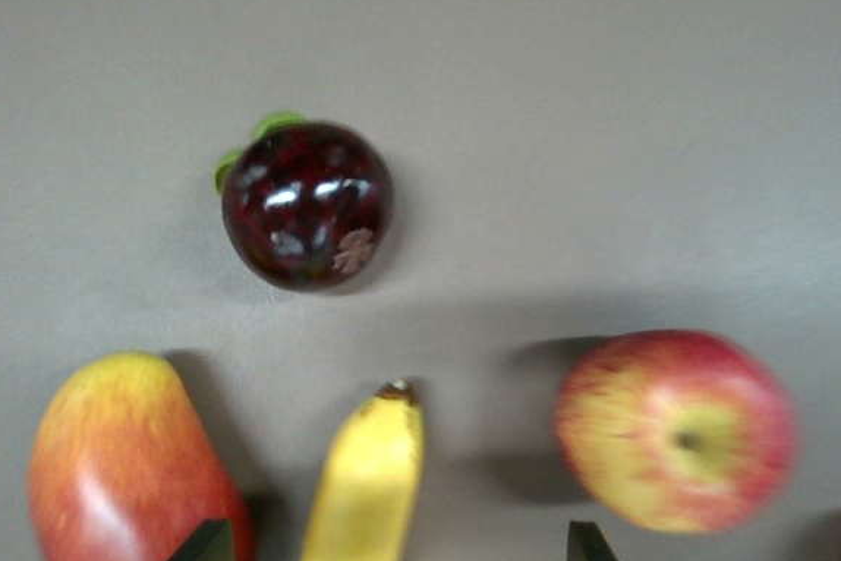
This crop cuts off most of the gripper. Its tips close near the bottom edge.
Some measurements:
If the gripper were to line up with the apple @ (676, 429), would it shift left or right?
Confirmed: right.
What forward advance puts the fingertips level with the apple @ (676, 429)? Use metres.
About 0.018 m along the axis.
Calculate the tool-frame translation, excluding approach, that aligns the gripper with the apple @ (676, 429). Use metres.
Go 0.087 m to the right and 0.031 m up.
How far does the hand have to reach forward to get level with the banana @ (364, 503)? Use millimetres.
Still 42 mm.
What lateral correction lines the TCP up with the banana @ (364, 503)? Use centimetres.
That's 1.6 cm to the left.
